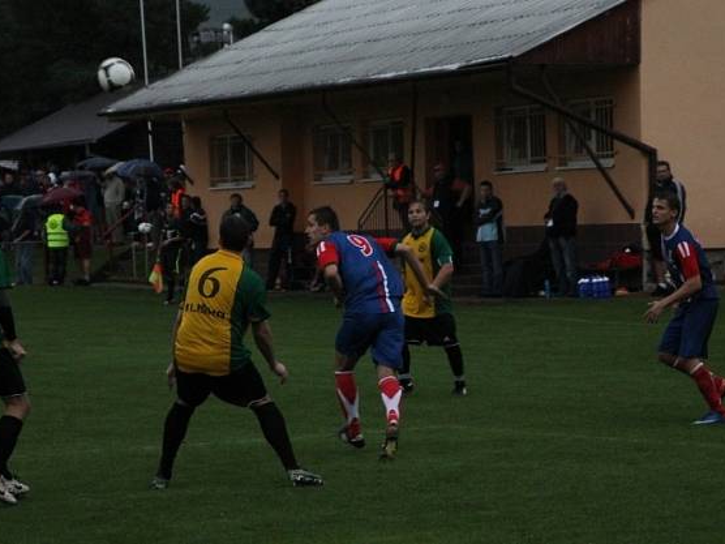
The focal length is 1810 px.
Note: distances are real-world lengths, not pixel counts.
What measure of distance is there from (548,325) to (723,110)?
7478 mm

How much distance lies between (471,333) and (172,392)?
706 cm

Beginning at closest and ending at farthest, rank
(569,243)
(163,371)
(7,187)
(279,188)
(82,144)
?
1. (163,371)
2. (569,243)
3. (279,188)
4. (7,187)
5. (82,144)

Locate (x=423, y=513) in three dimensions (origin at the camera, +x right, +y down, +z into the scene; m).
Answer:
(0.34, 1.34, 10.12)

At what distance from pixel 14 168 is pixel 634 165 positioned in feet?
115

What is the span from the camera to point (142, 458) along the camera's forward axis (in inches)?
507

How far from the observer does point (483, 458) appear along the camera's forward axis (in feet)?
40.5

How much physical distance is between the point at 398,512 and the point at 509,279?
65.3 ft

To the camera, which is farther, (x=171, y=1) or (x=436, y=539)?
(x=171, y=1)

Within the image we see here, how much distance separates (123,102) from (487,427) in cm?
2912

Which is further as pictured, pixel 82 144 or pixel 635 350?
pixel 82 144

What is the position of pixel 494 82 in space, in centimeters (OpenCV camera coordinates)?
(239, -342, 3285)

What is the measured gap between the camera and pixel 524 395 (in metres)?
16.6

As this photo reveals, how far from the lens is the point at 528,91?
2915cm

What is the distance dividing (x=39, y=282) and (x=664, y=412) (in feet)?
94.5

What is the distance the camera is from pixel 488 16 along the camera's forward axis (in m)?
32.9

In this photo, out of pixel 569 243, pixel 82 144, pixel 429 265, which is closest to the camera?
pixel 429 265

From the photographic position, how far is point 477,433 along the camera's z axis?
13.9m

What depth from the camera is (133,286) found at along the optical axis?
128 ft

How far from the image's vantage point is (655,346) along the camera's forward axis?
826 inches

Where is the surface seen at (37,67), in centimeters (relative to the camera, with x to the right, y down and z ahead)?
(-1288, -811, 7169)

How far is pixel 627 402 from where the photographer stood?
51.8 ft

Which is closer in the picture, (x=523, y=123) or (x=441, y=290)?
(x=441, y=290)
